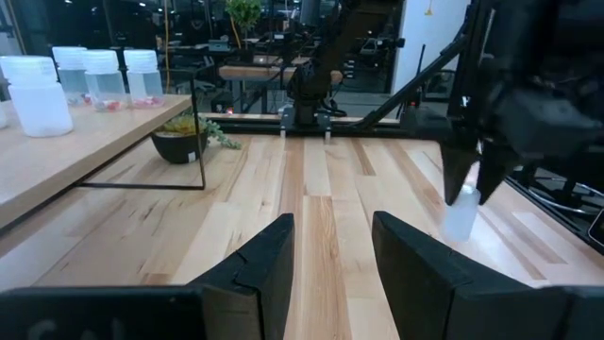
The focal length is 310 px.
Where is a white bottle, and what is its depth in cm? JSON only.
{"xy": [104, 75], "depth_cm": 35.6}
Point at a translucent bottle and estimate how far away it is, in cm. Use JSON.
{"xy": [30, 72], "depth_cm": 23.7}
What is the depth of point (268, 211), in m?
0.439
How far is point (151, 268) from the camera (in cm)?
32.6
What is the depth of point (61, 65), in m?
0.342
